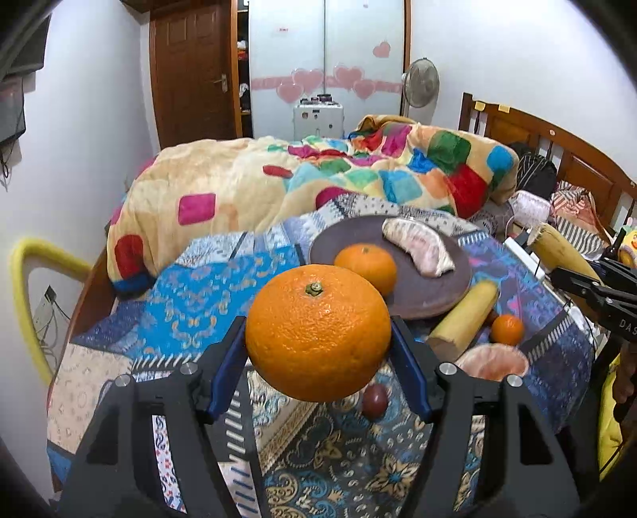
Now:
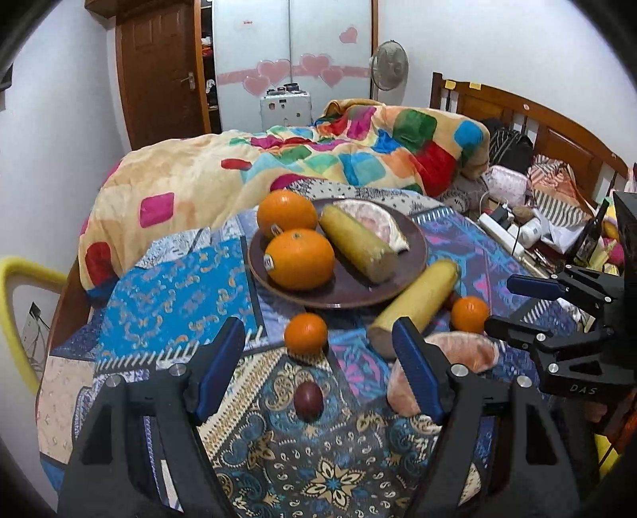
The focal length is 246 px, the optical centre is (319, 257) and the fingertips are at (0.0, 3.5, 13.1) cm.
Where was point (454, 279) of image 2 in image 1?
[495, 298]
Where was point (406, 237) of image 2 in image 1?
[453, 258]
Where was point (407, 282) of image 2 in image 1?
[456, 299]
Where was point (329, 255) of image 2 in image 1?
[393, 270]
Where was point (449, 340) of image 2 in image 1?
[493, 351]
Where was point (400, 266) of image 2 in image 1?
[448, 284]
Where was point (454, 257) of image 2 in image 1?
[491, 278]
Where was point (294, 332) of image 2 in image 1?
[356, 338]
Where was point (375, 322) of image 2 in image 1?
[433, 333]
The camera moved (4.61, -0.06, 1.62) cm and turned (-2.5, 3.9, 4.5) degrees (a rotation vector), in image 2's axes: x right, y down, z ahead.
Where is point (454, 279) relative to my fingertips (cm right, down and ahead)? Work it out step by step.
Same point in image 1: (495, 298)
Lens distortion: too large to triangulate
Estimated depth ~ 19.8 cm
Right of the camera ~ 12.2 cm
Down from the camera ~ 2.0 cm
Offset = (right, down, depth) - fingertips = (12.2, 2.0, 19.8) - (0.0, 3.5, 13.1) = (12.2, -1.5, 6.7) cm
Between the fingers? no
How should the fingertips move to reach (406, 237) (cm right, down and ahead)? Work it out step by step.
Same point in image 1: (453, 258)
Lens distortion: too large to triangulate
Estimated depth ~ 27.1 cm
Right of the camera ~ 10.1 cm
Down from the camera ~ -2.2 cm
Offset = (right, down, depth) - fingertips = (10.1, -2.2, 27.1) - (0.0, 3.5, 13.1) = (10.1, -5.7, 14.0) cm
Between the fingers? no
